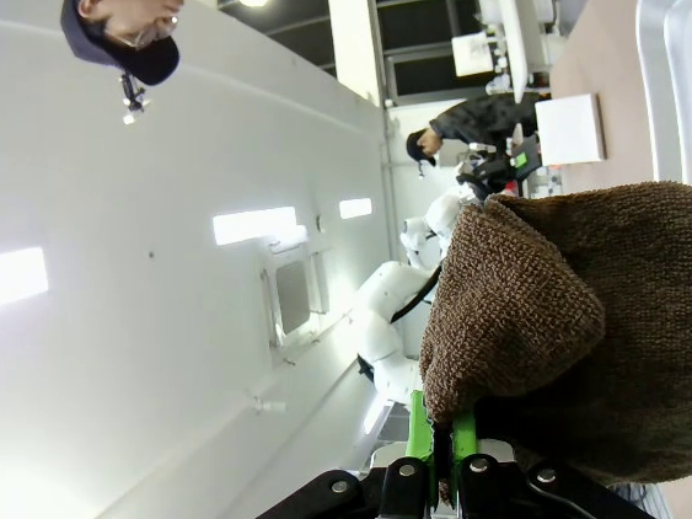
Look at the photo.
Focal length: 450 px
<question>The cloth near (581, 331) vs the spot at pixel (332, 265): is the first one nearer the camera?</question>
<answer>yep</answer>
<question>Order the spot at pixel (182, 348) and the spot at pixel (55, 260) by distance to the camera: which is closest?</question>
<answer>the spot at pixel (55, 260)</answer>
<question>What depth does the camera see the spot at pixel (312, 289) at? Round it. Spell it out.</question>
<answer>three hundred sixty-seven centimetres</answer>
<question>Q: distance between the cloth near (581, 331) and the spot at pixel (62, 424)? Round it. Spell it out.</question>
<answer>one hundred ninety-two centimetres</answer>
